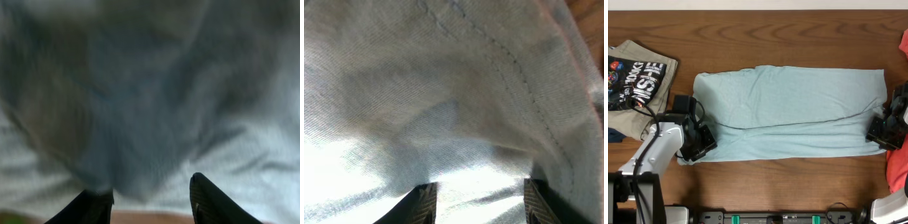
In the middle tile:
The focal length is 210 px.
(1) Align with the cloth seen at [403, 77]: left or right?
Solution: left
